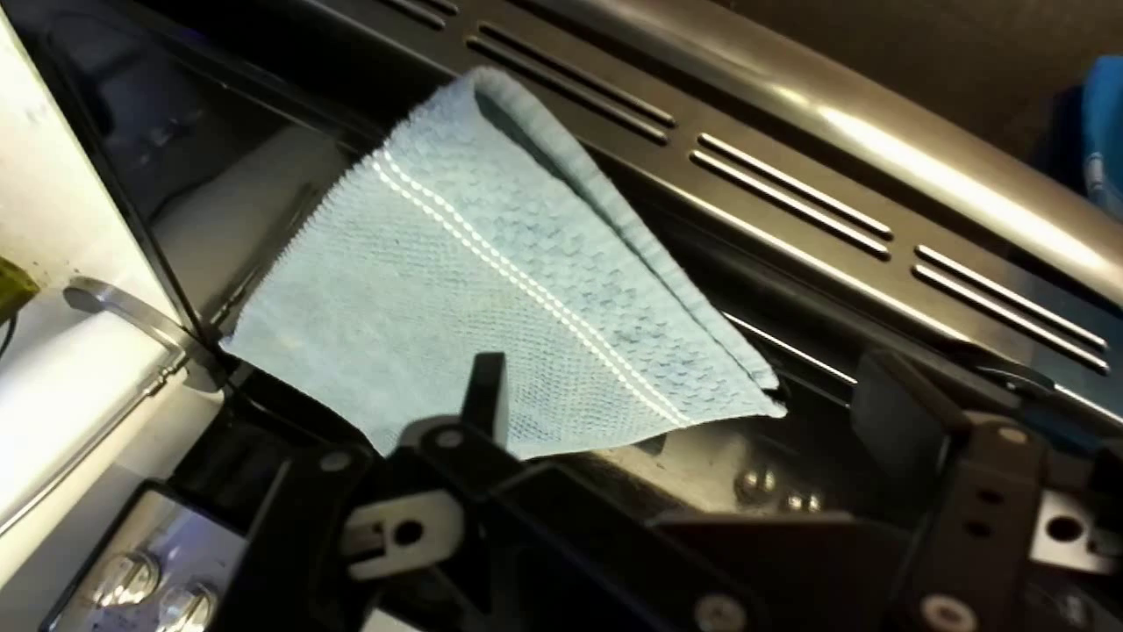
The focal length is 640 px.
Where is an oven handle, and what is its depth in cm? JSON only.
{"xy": [877, 132], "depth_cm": 25.4}
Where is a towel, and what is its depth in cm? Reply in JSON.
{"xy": [490, 289], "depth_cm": 30.7}
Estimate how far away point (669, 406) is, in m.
0.33
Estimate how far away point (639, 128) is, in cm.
31.3
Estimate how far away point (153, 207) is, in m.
0.42
